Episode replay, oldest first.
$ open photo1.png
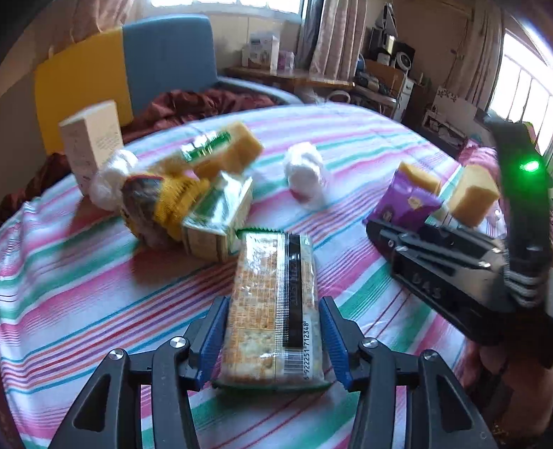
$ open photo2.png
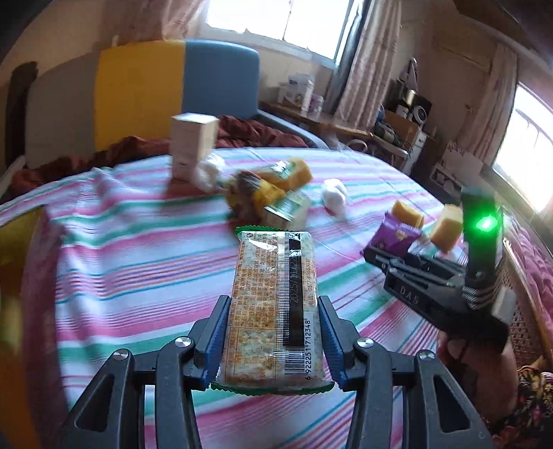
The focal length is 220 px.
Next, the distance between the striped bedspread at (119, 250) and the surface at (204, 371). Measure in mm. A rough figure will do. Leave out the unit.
177
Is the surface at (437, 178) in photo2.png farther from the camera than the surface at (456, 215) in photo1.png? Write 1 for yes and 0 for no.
1
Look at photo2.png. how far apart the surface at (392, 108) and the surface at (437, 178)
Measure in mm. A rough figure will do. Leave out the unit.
1016
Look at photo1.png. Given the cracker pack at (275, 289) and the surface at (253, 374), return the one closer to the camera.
surface at (253, 374)
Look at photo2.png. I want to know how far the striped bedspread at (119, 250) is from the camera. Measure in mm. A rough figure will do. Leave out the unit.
176
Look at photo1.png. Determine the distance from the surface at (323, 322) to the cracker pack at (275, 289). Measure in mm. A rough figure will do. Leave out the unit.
31
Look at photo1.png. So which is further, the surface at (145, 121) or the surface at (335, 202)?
surface at (145, 121)
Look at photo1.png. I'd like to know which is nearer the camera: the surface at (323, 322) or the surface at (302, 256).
surface at (323, 322)
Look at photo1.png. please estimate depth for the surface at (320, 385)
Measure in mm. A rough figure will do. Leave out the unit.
79
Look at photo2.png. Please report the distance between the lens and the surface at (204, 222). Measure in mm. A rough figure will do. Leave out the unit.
241
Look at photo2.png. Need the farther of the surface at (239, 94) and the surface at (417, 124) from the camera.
surface at (417, 124)
